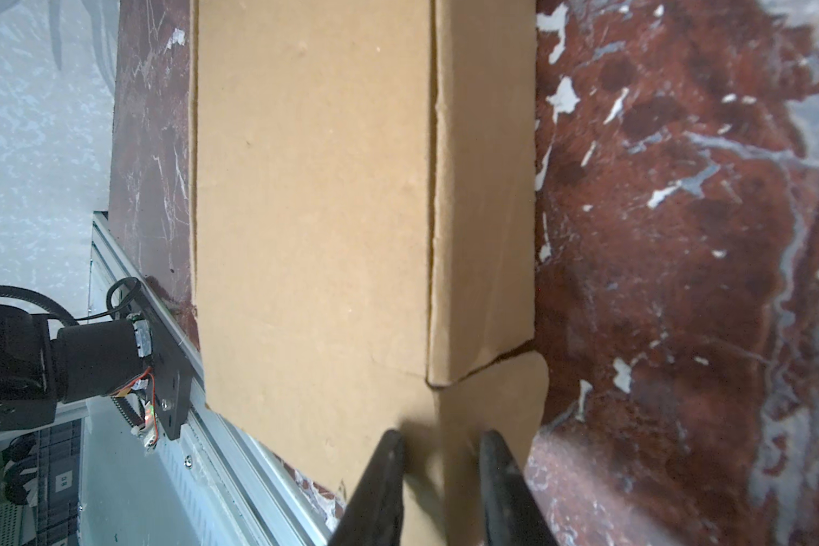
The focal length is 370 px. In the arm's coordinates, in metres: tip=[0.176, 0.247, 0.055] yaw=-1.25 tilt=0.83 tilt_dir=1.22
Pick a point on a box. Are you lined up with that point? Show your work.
Box: at (312, 163)
Where the gripper would land if lowered vertically: (431, 447)
Offset right in the picture: about -0.040 m
Offset up in the picture: about 0.072 m
Picture right, in the arm's axes = (cos(yaw), sin(yaw)) = (cos(-1.25), sin(-1.25)) = (0.315, -0.949)
Picture up, in the arm's axes = (-sin(yaw), cos(yaw)) = (0.949, 0.315)
Move = offset right * picture right + offset up * picture up = -0.040 * (0.315, -0.949) + 0.072 * (0.949, 0.315) = (0.056, 0.061) m
Goal = tip + move = (0.176, 0.247) + (0.056, 0.061) = (0.232, 0.308) m
Distance to move = sqrt(0.056^2 + 0.061^2) = 0.083 m
Lined up (within 0.02 m)? 0.083 >= 0.02, so no
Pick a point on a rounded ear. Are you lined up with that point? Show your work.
Rounded ear: at (497, 399)
Where the gripper would land if lowered vertically: (431, 447)
Offset right in the picture: about 0.011 m
Offset up in the picture: about 0.010 m
Picture right, in the arm's axes = (cos(yaw), sin(yaw)) = (cos(-1.25), sin(-1.25)) = (0.315, -0.949)
Picture up, in the arm's axes = (-sin(yaw), cos(yaw)) = (0.949, 0.315)
Move = offset right * picture right + offset up * picture up = 0.011 * (0.315, -0.949) + 0.010 * (0.949, 0.315) = (0.013, -0.007) m
Goal = tip + move = (0.176, 0.247) + (0.013, -0.007) = (0.189, 0.240) m
Distance to move = sqrt(0.013^2 + (-0.007)^2) = 0.015 m
Lined up (within 0.02 m)? 0.015 < 0.02, so yes
